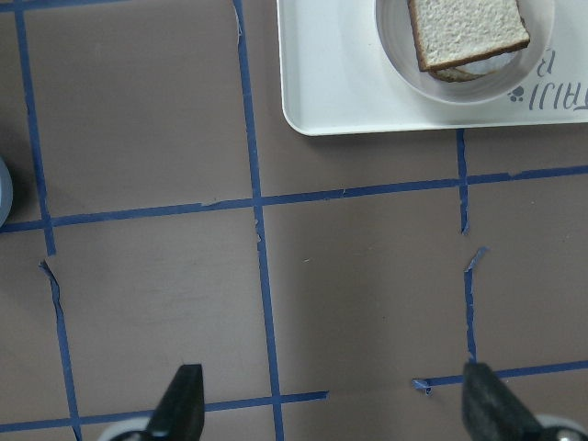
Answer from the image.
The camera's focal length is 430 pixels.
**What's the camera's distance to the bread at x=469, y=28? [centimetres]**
44.0 cm

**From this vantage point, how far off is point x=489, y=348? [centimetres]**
50.9 cm

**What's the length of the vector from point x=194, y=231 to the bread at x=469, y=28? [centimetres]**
36.7 cm

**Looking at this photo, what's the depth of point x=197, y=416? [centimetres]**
13.8 cm

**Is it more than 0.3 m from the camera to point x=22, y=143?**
Yes

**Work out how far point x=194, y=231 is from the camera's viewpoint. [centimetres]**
48.9 cm

